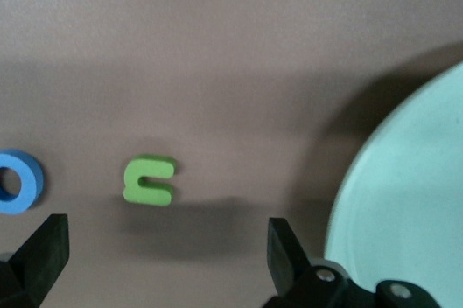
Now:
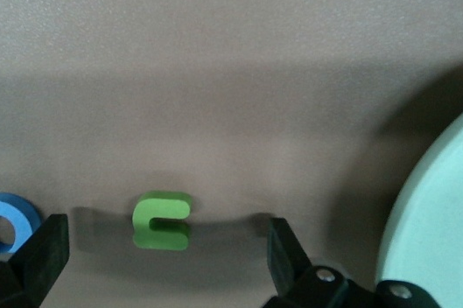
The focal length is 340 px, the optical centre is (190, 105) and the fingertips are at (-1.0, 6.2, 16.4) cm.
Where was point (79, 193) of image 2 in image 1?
[78, 153]
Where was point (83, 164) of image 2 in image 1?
[84, 129]
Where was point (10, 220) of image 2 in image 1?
[17, 172]
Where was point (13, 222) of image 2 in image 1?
[20, 174]
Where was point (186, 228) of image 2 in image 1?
[170, 187]
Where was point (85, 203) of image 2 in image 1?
[83, 161]
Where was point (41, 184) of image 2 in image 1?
[46, 143]
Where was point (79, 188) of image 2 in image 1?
[79, 148]
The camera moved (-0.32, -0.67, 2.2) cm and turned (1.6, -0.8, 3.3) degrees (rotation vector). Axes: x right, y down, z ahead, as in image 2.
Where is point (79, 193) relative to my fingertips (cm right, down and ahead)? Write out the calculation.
Same point in image 1: (78, 153)
Lens distortion: small
Without the rotation = (78, 153) rotated by (-1.6, 0.8, -3.3) degrees = (86, 169)
Disparity in y = 169 - 193 = -24 px
Pixels from centre = 169 - 105 = 64 px
Depth = (focal length * move down - pixels from centre * move ahead) / disparity = (340 * (-0.67) - 64 * 2.2) / (-24) = (-227.8 - 140.8) / (-24) = -368.6 / (-24) = 15.4 cm
Right of the camera = (x - centre x) * depth / focal length = (79 - 190) * 15.4 / 340 = -5.0 cm
Down from the camera = (y - centre y) * depth / focal length = (193 - 105) * 15.4 / 340 = 4.0 cm
From the fingertips = (right, down, depth) - fingertips = (-5.0, 4.0, 15.4) - (-1.0, 6.2, 16.4) = (-4.0, -2.2, -1.0) cm
Between the fingers? no
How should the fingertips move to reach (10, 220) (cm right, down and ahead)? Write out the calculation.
Same point in image 1: (17, 172)
Lens distortion: small
Without the rotation = (17, 172) rotated by (-1.6, 0.8, -3.3) degrees = (26, 191)
Disparity in y = 191 - 220 = -29 px
Pixels from centre = 191 - 105 = 86 px
Depth = (focal length * move down - pixels from centre * move ahead) / disparity = (340 * (-0.67) - 86 * 2.2) / (-29) = (-227.8 - 189.2) / (-29) = -417 / (-29) = 14.4 cm
Right of the camera = (x - centre x) * depth / focal length = (10 - 190) * 14.4 / 340 = -7.6 cm
Down from the camera = (y - centre y) * depth / focal length = (220 - 105) * 14.4 / 340 = 4.9 cm
From the fingertips = (right, down, depth) - fingertips = (-7.6, 4.9, 14.4) - (-1.0, 6.2, 16.4) = (-6.6, -1.3, -2.0) cm
Between the fingers? no
